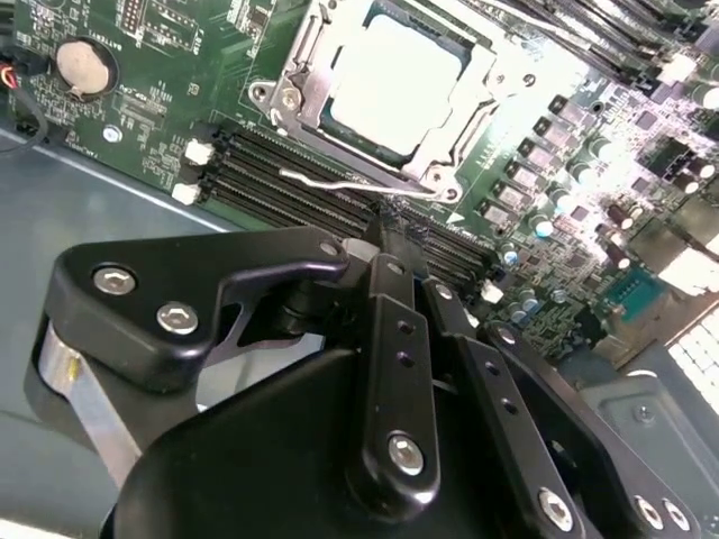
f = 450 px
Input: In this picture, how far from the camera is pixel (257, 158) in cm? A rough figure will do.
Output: 20
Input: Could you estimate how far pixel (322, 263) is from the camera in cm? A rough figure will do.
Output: 11
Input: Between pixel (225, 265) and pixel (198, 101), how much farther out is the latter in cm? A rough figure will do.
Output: 10
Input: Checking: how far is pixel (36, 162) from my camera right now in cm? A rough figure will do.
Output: 19
